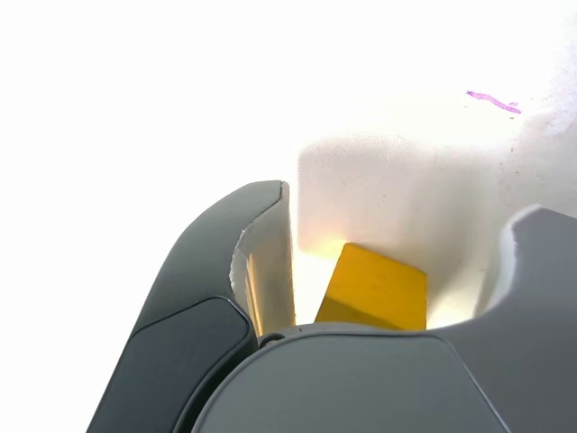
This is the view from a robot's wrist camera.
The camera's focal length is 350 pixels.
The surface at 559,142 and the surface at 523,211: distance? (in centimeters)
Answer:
2.6
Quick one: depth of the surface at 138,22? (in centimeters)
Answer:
15.1
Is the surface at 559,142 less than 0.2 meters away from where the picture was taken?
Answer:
yes
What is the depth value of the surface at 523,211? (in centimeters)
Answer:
12.8
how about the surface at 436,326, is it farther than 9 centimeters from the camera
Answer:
yes
